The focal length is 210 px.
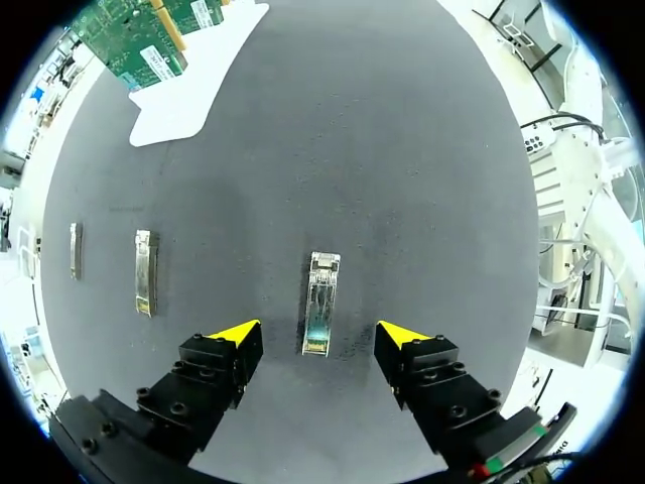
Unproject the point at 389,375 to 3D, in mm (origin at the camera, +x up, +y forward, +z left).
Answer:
(-60, 82, -30)

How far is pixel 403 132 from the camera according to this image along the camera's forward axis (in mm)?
125

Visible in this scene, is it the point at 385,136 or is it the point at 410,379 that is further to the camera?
the point at 385,136

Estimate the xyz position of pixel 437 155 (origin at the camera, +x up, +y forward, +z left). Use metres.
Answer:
(0.063, 0.125, -0.080)

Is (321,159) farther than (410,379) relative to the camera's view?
Yes

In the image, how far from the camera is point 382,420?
0.360ft

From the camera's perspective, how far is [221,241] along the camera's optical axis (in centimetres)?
11.4

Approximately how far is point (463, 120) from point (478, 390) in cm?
19.1

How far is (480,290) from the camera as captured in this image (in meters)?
0.12

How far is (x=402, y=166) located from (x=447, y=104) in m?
0.09

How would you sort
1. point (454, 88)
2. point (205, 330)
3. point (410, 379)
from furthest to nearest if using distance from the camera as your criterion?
point (454, 88) → point (205, 330) → point (410, 379)

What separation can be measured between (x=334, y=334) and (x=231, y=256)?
2.90 inches

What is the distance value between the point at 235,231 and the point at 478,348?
7.52 inches

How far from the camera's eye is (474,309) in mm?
119

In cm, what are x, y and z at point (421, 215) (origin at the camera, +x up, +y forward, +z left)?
(1.9, 12.1, -6.0)

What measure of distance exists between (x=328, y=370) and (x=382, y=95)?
0.19 metres

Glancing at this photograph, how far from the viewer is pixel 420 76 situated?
0.431 feet

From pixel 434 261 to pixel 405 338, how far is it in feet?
0.19

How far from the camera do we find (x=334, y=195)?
0.12m

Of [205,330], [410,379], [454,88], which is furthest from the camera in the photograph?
[454,88]

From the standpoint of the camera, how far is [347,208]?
0.12 meters

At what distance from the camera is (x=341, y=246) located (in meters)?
0.12
